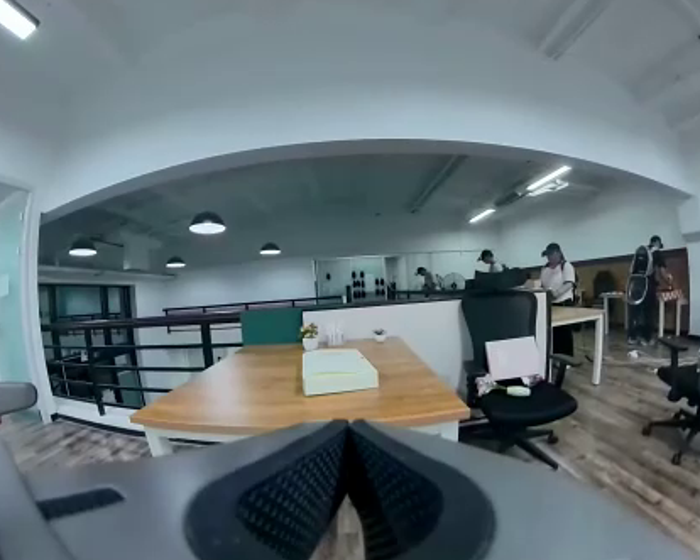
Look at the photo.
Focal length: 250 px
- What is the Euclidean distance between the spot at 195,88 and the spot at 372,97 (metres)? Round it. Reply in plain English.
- Straight-line distance, the spot at 195,88 to the spot at 372,97: 1.5 m.
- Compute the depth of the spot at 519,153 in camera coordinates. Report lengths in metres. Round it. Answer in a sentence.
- The distance between the lens and the spot at 519,153 is 1.8 m.
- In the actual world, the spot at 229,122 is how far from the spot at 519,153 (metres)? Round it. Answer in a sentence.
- The distance of the spot at 229,122 from the spot at 519,153 is about 2.3 m.
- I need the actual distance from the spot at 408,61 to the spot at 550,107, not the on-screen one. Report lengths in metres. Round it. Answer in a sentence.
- Going straight from the spot at 408,61 to the spot at 550,107 covers 1.4 m.
